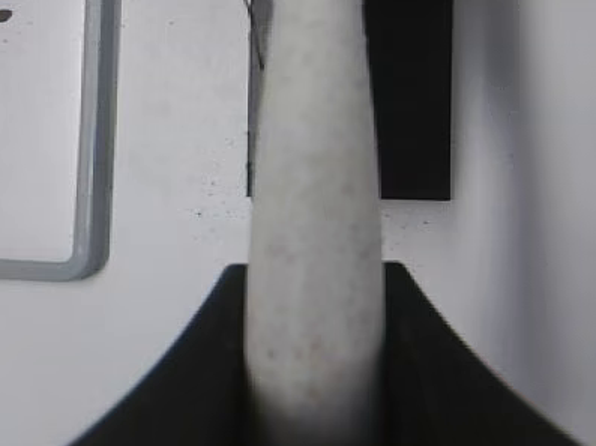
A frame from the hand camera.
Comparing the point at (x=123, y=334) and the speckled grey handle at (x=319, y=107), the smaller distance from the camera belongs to the speckled grey handle at (x=319, y=107).
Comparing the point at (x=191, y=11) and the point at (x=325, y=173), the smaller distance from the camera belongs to the point at (x=325, y=173).
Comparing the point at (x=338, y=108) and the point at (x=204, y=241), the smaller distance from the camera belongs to the point at (x=338, y=108).
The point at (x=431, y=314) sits 9.9 centimeters from the camera.
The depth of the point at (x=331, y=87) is 10.6 centimeters.
